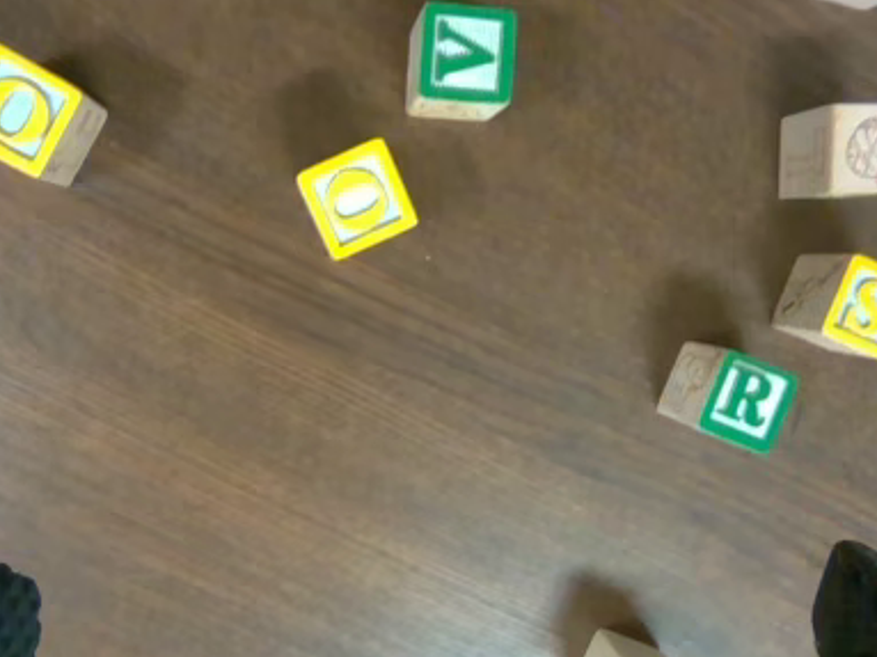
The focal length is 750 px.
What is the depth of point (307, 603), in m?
0.283
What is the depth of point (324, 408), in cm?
27.5
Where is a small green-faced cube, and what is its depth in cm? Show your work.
Location: (727, 394)
Edges: (713, 436), (745, 355)
Span in pixels = √((745 − 713)² + (436 − 355)²) = 87 px
Physical span ≈ 3.0 cm
Distance = focal length × physical span ÷ span in pixels = 750 × 3.0 ÷ 87 = 25.9 cm
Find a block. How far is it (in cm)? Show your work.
Location: (24, 117)
Edges: (4, 160), (51, 74)
Span in pixels = √((51 − 4)² + (160 − 74)²) = 98 px
Physical span ≈ 3.0 cm
Distance = focal length × physical span ÷ span in pixels = 750 × 3.0 ÷ 98 = 23.0 cm
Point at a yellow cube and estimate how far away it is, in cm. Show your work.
Location: (353, 191)
Edges: (339, 157), (377, 243)
Span in pixels = √((377 − 339)² + (243 − 157)²) = 94 px
Physical span ≈ 3.0 cm
Distance = focal length × physical span ÷ span in pixels = 750 × 3.0 ÷ 94 = 23.9 cm
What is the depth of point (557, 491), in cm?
28.9
